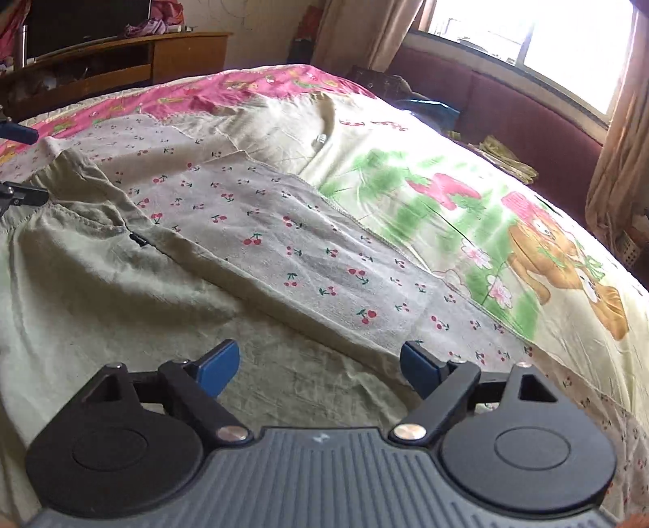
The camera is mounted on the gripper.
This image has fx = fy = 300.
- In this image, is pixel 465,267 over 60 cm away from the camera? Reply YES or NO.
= NO
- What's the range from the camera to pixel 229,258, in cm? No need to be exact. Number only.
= 24
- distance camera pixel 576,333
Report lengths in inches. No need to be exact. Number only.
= 10
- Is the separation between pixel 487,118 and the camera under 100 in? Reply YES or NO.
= YES
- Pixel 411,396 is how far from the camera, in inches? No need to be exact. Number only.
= 7
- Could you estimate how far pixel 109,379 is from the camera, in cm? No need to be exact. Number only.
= 7
